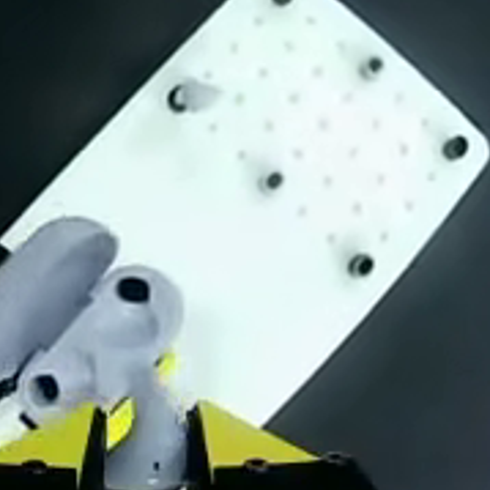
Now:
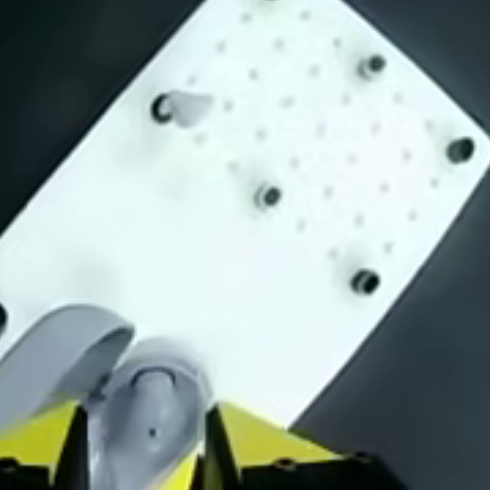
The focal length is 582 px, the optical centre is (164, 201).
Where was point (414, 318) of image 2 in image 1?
[408, 307]
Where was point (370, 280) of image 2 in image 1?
[366, 264]
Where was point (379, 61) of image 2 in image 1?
[378, 63]
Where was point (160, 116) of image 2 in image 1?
[175, 105]
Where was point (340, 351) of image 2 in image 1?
[335, 334]
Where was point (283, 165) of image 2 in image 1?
[287, 154]
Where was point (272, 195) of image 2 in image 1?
[275, 180]
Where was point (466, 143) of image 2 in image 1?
[461, 141]
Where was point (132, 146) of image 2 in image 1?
[150, 131]
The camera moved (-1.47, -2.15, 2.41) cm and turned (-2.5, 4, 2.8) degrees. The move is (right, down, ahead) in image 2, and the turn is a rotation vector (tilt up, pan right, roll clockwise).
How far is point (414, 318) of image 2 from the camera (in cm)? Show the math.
Match in image 1: (408, 307)
Lens distortion: too large to triangulate
Estimated depth ≈ 26.3 cm
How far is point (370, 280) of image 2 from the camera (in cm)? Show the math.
Match in image 1: (366, 264)
Lens distortion: too large to triangulate
Estimated depth ≈ 25.2 cm
